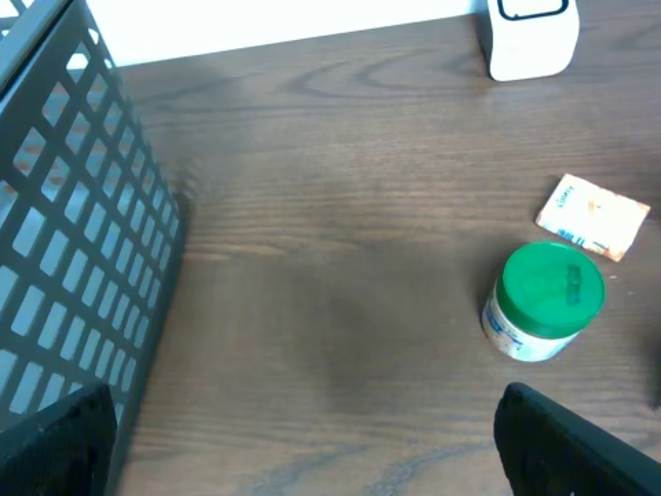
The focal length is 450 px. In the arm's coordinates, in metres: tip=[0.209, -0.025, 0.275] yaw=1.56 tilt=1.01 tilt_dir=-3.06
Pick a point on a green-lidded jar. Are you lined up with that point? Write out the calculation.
Green-lidded jar: at (544, 302)
Going straight down, the gripper lands at: (355, 490)
Gap right in the image: about 0.138 m
Gap up in the image: about 0.107 m
Image right, in the arm's axes = (cos(yaw), sin(yaw)) = (cos(1.56), sin(1.56)) = (0.011, 1.000)
Image up, in the arm's axes = (-sin(yaw), cos(yaw)) = (-1.000, 0.011)
Move = gap right * image right + gap up * image up = 0.138 * (0.011, 1.000) + 0.107 * (-1.000, 0.011) = (-0.105, 0.139) m
Goal = tip + move = (0.209, -0.025) + (-0.105, 0.139) = (0.104, 0.114) m
Length of the move = sqrt((-0.105)^2 + 0.139^2) = 0.174 m
Lined up (within 0.02 m)? 0.174 >= 0.02, so no
